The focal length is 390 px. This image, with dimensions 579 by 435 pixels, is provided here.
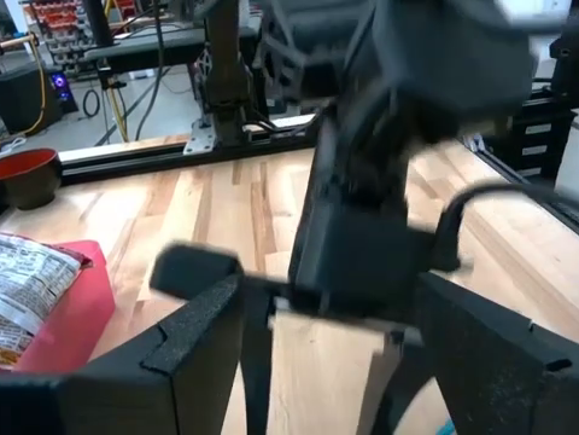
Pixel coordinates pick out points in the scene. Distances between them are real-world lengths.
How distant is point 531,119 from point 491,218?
0.353 metres

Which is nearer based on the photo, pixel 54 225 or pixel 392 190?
pixel 392 190

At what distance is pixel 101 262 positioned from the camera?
1.180ft

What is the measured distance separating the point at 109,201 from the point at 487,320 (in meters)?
0.611

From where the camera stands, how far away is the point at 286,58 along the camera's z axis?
20.9 centimetres

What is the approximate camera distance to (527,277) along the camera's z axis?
0.350 m

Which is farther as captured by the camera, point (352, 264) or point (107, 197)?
point (107, 197)

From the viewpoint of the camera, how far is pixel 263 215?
0.503m

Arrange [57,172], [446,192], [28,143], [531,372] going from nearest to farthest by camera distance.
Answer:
[531,372], [446,192], [57,172], [28,143]

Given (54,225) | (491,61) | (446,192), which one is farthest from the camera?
(54,225)

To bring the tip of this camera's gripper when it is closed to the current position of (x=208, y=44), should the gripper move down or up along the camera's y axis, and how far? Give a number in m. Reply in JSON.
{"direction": "up", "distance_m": 0.260}

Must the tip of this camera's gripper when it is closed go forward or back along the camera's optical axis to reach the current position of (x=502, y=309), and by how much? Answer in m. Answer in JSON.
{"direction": "back", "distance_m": 0.029}

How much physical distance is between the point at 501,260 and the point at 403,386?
24.5cm

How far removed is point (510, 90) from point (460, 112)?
0.85 inches

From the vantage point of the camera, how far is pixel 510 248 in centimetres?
38.6

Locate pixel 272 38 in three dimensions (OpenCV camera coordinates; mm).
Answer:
(-10, -103, 224)

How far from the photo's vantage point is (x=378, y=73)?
5.96 inches

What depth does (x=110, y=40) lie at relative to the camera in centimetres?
109.5

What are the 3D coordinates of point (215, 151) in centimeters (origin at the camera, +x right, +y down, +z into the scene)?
(-12.6, -11.1, 66.5)

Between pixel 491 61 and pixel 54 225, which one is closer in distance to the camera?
pixel 491 61

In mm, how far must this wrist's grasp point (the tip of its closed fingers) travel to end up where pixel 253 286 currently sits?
88

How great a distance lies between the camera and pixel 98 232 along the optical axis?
0.522m

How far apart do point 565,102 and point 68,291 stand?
78.7cm

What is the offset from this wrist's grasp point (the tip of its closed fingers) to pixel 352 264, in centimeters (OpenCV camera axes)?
(1.2, -0.3, 3.8)

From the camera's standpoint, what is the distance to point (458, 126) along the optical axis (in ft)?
0.462

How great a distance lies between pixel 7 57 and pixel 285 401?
5.710 meters

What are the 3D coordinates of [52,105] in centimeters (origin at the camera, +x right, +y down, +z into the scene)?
(-264.7, -124.6, 436.8)
